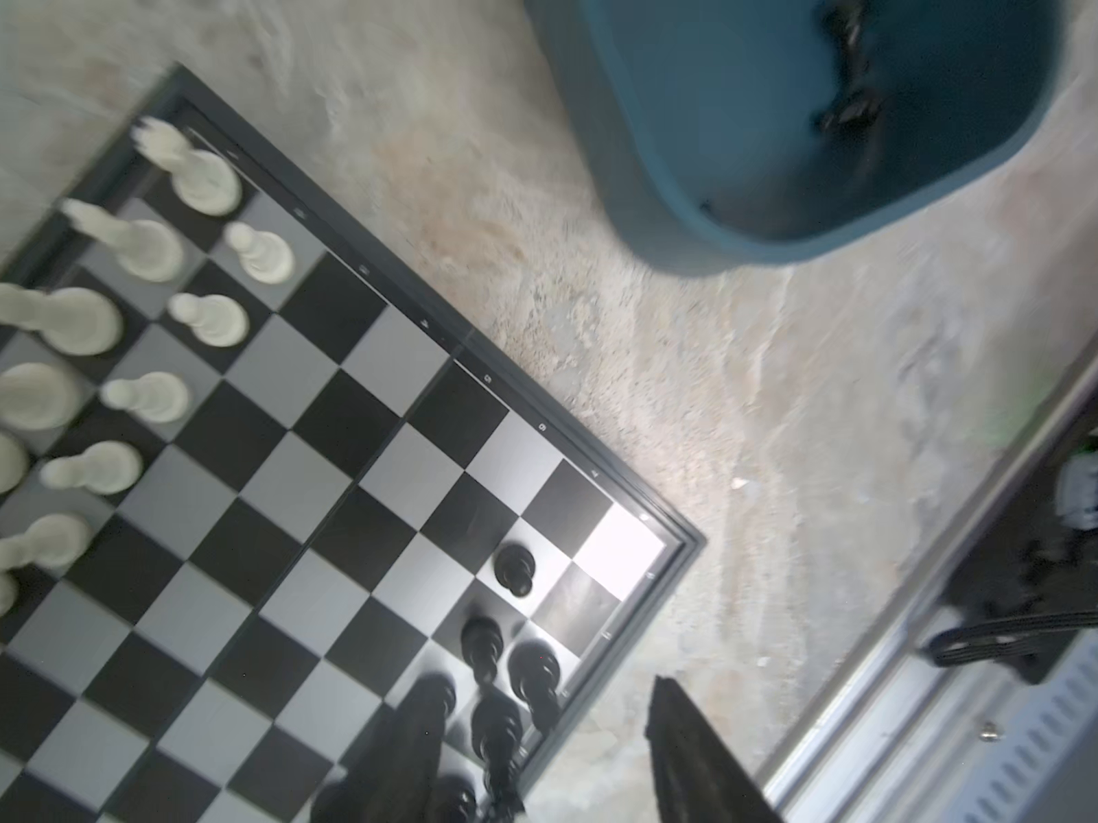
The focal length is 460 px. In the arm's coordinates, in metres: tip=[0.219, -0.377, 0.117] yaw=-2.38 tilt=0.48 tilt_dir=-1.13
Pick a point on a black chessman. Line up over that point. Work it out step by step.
Black chessman: at (533, 664)
Going straight down, the gripper lands at: (504, 577)
Gap right in the picture ~ 0.012 m
Gap up in the picture ~ -0.032 m
Picture right, in the arm's axes = (cos(yaw), sin(yaw)) = (cos(-2.38), sin(-2.38)) = (-0.724, -0.690)
Picture up, in the arm's axes = (-sin(yaw), cos(yaw)) = (0.690, -0.724)
Move = gap right * picture right + gap up * picture up = 0.012 * (-0.724, -0.690) + (-0.032) * (0.690, -0.724) = (-0.031, 0.015) m
New position = tip + move = (0.219, -0.377) + (-0.031, 0.015) = (0.188, -0.362) m
Length of the move = sqrt((-0.031)**2 + 0.015**2) = 0.034 m
Already lined up (within 0.02 m)? 0.034 >= 0.02, so no
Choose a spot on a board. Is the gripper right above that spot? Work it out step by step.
Board: at (281, 578)
Going straight down, the gripper lands at: (504, 577)
Gap right in the picture ~ -0.080 m
Gap up in the picture ~ 0.003 m
Picture right, in the arm's axes = (cos(yaw), sin(yaw)) = (cos(-2.38), sin(-2.38)) = (-0.724, -0.690)
Picture up, in the arm's axes = (-sin(yaw), cos(yaw)) = (0.690, -0.724)
Move = gap right * picture right + gap up * picture up = -0.080 * (-0.724, -0.690) + 0.003 * (0.690, -0.724) = (0.060, 0.053) m
New position = tip + move = (0.219, -0.377) + (0.060, 0.053) = (0.279, -0.324) m
Length of the move = sqrt(0.060**2 + 0.053**2) = 0.080 m
Lined up (within 0.02 m)? 0.080 >= 0.02, so no
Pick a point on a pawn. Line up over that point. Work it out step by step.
Pawn: at (103, 470)
Going straight down, the gripper lands at: (504, 577)
Gap right in the picture ~ -0.133 m
Gap up in the picture ~ 0.041 m
Picture right, in the arm's axes = (cos(yaw), sin(yaw)) = (cos(-2.38), sin(-2.38)) = (-0.724, -0.690)
Picture up, in the arm's axes = (-sin(yaw), cos(yaw)) = (0.690, -0.724)
Move = gap right * picture right + gap up * picture up = -0.133 * (-0.724, -0.690) + 0.041 * (0.690, -0.724) = (0.125, 0.062) m
New position = tip + move = (0.219, -0.377) + (0.125, 0.062) = (0.344, -0.315) m
Length of the move = sqrt(0.125**2 + 0.062**2) = 0.140 m
Already lined up (within 0.02 m)? 0.140 >= 0.02, so no
